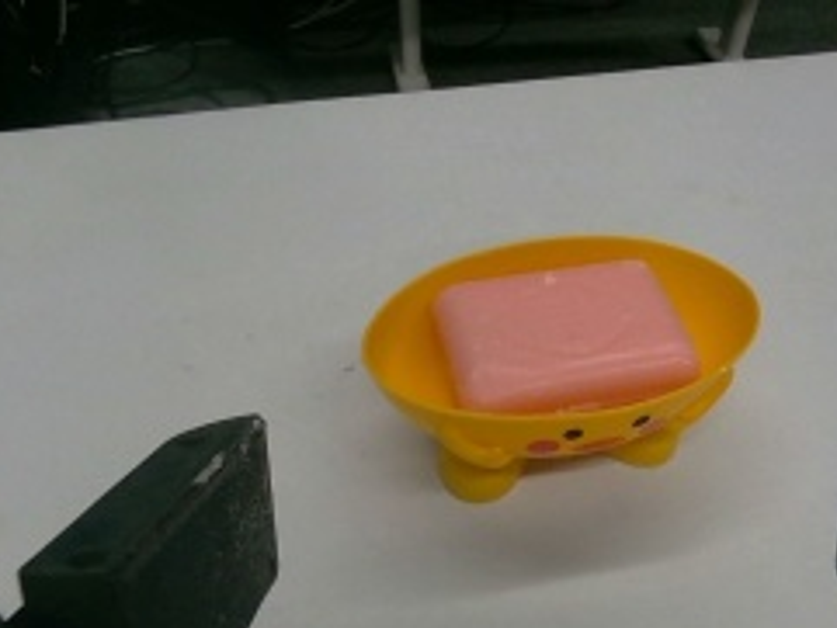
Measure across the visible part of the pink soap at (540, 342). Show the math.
True span ≈ 7.3 cm
Edges: (449, 357), (679, 321)
Span in pixels = √((679 − 449)² + (357 − 321)²) = 233 px
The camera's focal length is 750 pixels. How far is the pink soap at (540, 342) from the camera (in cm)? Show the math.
Depth = focal length × true span ÷ span in pixels = 750 × 7.3 ÷ 233 = 23.5 cm
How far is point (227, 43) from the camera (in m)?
1.734
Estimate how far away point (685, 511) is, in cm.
25.9
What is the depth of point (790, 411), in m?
0.288
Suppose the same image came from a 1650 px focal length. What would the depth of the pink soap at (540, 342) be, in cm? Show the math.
Depth = focal length × true span ÷ span in pixels = 1650 × 7.3 ÷ 233 = 51.7 cm
